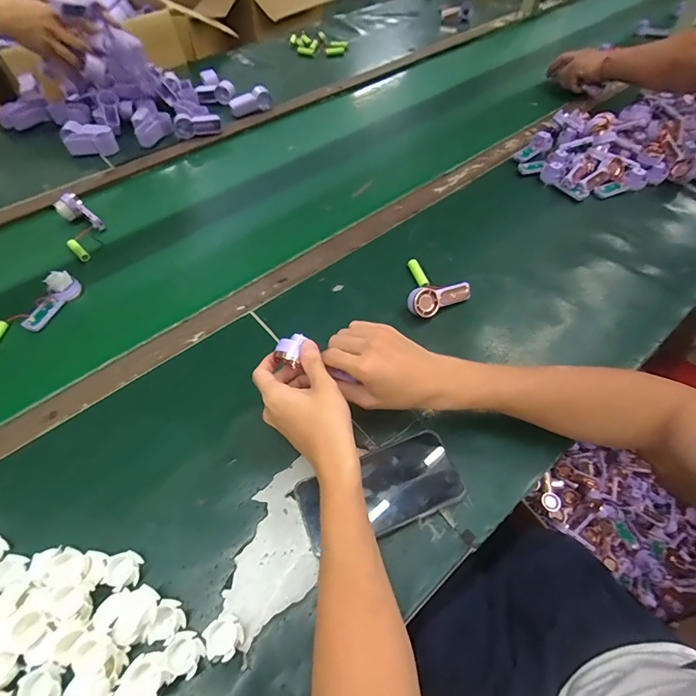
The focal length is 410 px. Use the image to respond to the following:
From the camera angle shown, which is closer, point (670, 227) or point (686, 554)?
point (670, 227)

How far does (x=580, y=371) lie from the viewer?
16.57 inches

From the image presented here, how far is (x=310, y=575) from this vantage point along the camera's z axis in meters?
0.39

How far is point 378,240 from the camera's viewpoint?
0.65 meters

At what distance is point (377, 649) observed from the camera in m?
0.31

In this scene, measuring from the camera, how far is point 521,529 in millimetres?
539

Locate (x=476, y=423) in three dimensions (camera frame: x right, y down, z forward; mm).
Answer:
(152, 90, 482)

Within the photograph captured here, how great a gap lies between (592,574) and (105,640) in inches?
21.04

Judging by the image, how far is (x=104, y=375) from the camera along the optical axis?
508 millimetres

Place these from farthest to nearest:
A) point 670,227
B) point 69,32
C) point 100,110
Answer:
point 100,110
point 69,32
point 670,227

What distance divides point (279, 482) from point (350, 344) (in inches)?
6.66

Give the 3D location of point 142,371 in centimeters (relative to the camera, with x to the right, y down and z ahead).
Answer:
(-25.7, 2.9, 50.8)

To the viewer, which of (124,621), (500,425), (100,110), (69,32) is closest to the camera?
(124,621)

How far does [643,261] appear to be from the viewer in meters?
0.63

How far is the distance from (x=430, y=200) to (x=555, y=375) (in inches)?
16.88

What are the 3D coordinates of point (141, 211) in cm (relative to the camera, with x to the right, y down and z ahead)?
(-36.4, -24.1, 71.6)

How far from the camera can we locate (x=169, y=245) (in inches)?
28.67

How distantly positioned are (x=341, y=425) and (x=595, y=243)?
546mm

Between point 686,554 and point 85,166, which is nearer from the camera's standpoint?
point 686,554

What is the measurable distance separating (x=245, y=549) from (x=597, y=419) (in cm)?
37.1

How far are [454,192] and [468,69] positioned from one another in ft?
2.68

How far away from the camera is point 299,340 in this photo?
0.42m

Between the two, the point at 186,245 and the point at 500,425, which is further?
the point at 186,245
